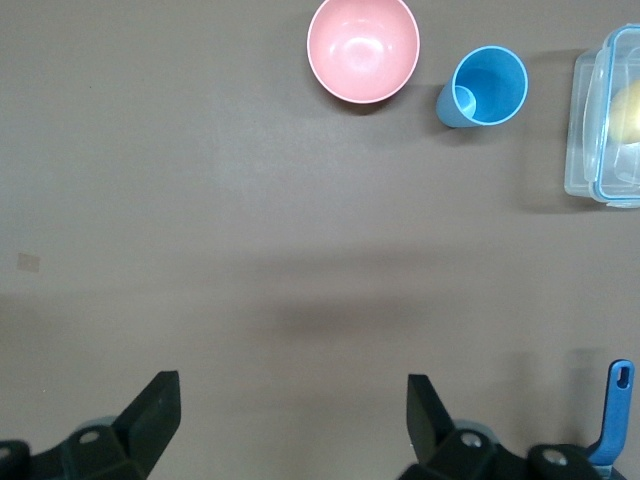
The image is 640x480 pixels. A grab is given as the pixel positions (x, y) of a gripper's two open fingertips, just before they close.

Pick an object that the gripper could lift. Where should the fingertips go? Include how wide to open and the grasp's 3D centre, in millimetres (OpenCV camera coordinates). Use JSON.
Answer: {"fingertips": [[445, 72], [480, 132]], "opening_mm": 90, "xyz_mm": [184, -182, 504]}

